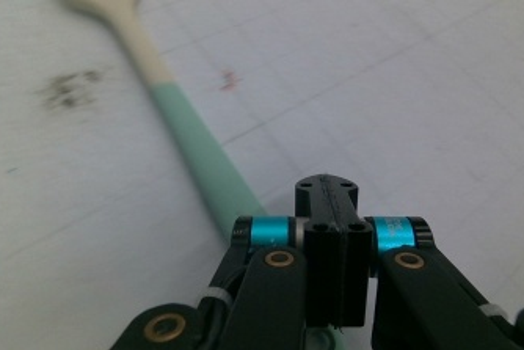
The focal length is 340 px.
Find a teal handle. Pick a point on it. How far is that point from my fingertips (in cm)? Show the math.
Where the fingertips would meet: pixel (319, 210), depth ≈ 11.4 cm
Teal handle: pixel (228, 196), depth ≈ 11.5 cm
Forward = object depth − fingertip depth = 11.5 − 11.4 = 0.1 cm
Right of the fingertips ≈ -3.1 cm
Down from the fingertips ≈ -0.4 cm
Total distance = √(forward² + right² + down²) = √(0.1² + (-3.1)² + (-0.4)²) = 3.1 cm
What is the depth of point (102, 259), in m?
0.10
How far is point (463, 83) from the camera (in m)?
0.15
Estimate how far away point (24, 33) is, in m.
0.13
